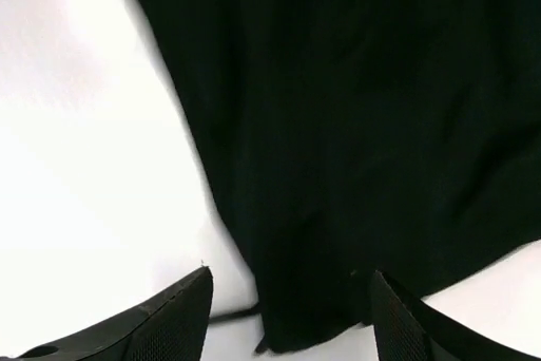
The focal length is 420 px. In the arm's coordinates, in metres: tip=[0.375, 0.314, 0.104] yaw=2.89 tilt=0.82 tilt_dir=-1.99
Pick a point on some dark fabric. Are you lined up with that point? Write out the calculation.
Dark fabric: pixel (413, 127)
Spot straight below the gripper: (271, 251)
Gap right in the picture ≈ 0.077 m
Gap up in the picture ≈ 0.068 m
Picture right, in the arm's axes = (cos(yaw), sin(yaw)) = (cos(2.89), sin(2.89)) = (-0.969, 0.249)
Picture up, in the arm's axes = (-sin(yaw), cos(yaw)) = (-0.249, -0.969)
Move = gap right × picture right + gap up × picture up = 0.077 × (-0.969, 0.249) + 0.068 × (-0.249, -0.969) = (-0.092, -0.047) m
New position = tip + move = (0.375, 0.314) + (-0.092, -0.047) = (0.283, 0.267) m
Distance to move = √((-0.092)² + (-0.047)²) = 0.103 m
Lined up (within 0.02 m)? 0.103 ≥ 0.02, so no
